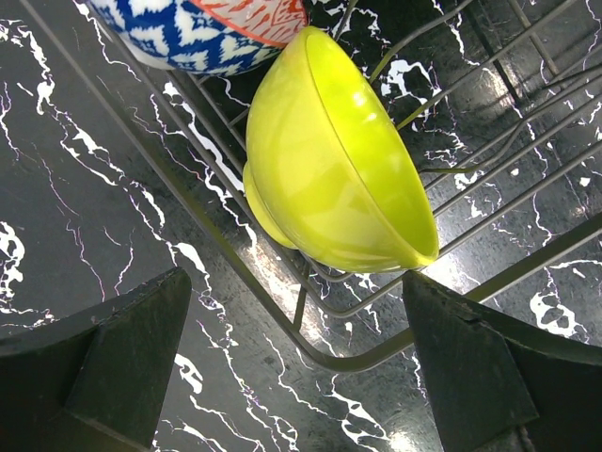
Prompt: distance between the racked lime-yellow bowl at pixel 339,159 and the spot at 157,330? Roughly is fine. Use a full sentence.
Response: The distance from the racked lime-yellow bowl at pixel 339,159 to the spot at 157,330 is 78 millimetres.

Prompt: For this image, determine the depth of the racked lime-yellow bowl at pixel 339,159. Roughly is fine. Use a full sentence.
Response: Seen from the camera, the racked lime-yellow bowl at pixel 339,159 lies at a depth of 113 millimetres.

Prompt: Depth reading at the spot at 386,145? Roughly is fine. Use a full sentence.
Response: The scene depth at the spot at 386,145 is 179 millimetres.

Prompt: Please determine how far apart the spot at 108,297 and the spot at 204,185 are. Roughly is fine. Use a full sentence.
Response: The distance from the spot at 108,297 to the spot at 204,185 is 107 millimetres.

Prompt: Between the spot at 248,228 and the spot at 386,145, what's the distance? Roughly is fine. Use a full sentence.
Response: Going straight from the spot at 248,228 to the spot at 386,145 covers 113 millimetres.

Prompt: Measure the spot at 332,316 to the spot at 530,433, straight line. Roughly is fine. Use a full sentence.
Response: The 3D distance between the spot at 332,316 and the spot at 530,433 comes to 196 millimetres.

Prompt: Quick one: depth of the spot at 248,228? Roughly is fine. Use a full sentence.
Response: In this image, the depth of the spot at 248,228 is roughly 251 millimetres.

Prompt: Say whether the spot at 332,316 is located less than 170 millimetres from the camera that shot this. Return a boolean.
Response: False

